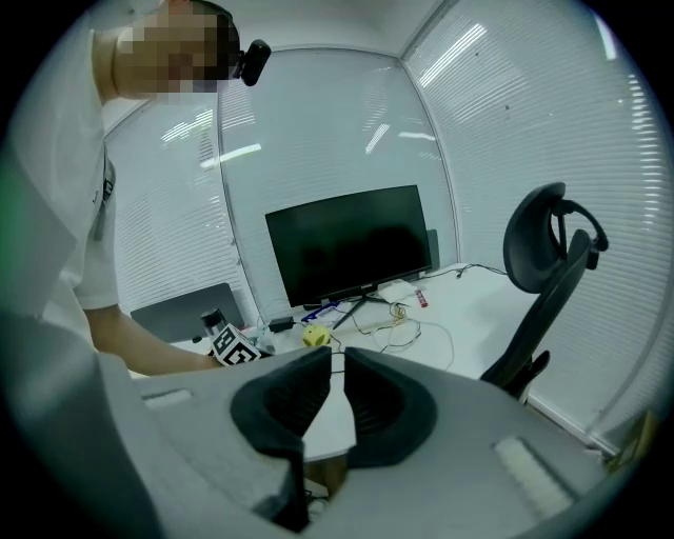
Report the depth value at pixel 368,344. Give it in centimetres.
44.7 cm
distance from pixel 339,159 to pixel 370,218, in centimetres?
38.9 cm
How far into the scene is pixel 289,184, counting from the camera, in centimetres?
67.7 cm
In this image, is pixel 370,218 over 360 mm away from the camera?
yes
